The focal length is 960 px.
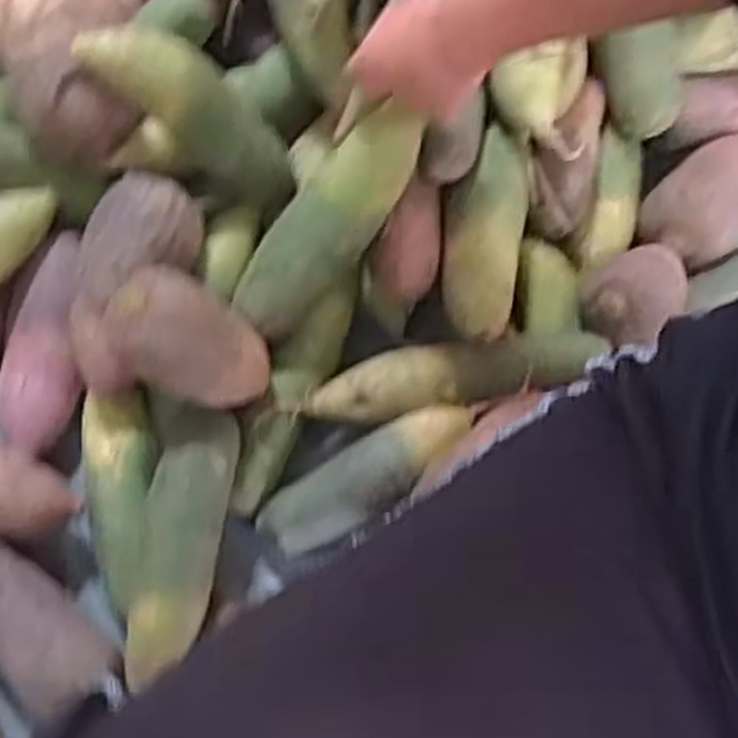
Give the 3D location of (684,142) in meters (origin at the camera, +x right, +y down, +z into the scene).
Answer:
(0.264, -0.191, 0.902)

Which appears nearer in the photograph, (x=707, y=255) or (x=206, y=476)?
(x=206, y=476)

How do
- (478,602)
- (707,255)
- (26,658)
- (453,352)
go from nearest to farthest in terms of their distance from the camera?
(478,602), (26,658), (453,352), (707,255)

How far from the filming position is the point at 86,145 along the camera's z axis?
0.709m

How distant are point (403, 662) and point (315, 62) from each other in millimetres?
496

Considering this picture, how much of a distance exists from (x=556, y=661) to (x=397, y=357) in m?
0.369

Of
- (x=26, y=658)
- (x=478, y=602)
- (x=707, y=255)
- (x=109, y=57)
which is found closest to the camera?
(x=478, y=602)

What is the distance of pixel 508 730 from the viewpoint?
14.13 inches

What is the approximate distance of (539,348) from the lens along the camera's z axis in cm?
71.7

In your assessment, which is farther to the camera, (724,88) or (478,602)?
(724,88)

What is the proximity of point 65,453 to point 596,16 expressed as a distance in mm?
510

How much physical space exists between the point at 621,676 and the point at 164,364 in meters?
0.355

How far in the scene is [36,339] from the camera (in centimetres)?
68.4

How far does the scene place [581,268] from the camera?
0.795 meters

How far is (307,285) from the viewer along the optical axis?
0.700m

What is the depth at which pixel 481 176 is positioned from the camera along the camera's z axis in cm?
74.1

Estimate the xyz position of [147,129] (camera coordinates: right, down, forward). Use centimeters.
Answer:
(-16.6, -17.6, 71.0)

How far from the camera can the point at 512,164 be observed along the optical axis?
740 millimetres

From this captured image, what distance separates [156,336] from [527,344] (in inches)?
10.76

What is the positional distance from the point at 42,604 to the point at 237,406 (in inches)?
7.75

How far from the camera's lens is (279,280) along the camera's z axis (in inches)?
27.22

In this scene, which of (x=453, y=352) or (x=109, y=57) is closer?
(x=109, y=57)

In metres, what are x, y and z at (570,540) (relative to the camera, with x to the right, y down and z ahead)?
(0.078, 0.069, 0.393)
